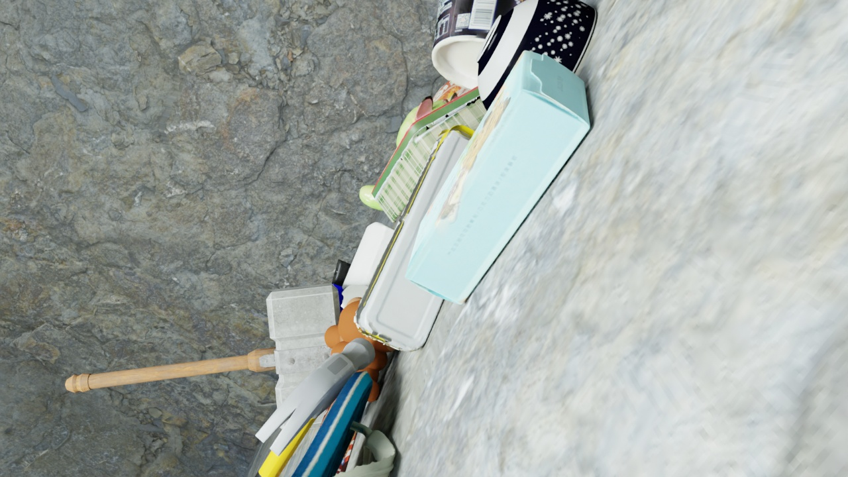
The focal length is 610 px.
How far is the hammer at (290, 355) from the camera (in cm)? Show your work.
Opposite edges: (78, 392), (332, 286)
True span across the line of sight ~ 32.6 cm
Span in pixels = sqrt((332 - 78)**2 + (392 - 286)**2) = 275 px
Distance = focal length * true span / span in pixels = 610 * 32.6 / 275 = 72.3 cm
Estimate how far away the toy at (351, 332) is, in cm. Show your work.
Opposite edges: (331, 325), (377, 399)
True span across the line of sight ~ 9.2 cm
Span in pixels = sqrt((377 - 331)**2 + (399 - 325)**2) = 87 px
Distance = focal length * true span / span in pixels = 610 * 9.2 / 87 = 64.5 cm
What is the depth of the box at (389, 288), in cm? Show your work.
Opposite edges: (472, 129), (376, 340)
True span across the line of sight ~ 20.7 cm
Span in pixels = sqrt((472 - 376)**2 + (340 - 129)**2) = 232 px
Distance = focal length * true span / span in pixels = 610 * 20.7 / 232 = 54.4 cm
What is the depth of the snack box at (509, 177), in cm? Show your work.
Opposite edges: (568, 69), (429, 292)
True span across the line of sight ~ 18.7 cm
Span in pixels = sqrt((568 - 429)**2 + (292 - 69)**2) = 263 px
Distance = focal length * true span / span in pixels = 610 * 18.7 / 263 = 43.4 cm
